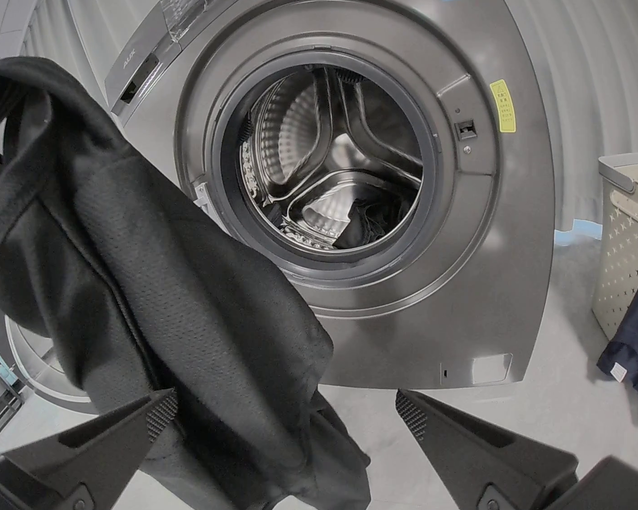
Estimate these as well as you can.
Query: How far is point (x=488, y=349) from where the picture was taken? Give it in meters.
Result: 0.335 m.
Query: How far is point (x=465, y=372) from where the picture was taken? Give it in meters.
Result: 0.373 m.
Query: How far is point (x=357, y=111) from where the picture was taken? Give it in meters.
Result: 0.478 m.
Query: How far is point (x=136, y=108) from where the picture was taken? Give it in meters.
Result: 0.297 m.
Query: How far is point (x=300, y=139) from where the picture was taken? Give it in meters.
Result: 0.561 m.
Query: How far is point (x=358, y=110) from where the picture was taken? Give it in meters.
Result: 0.477 m.
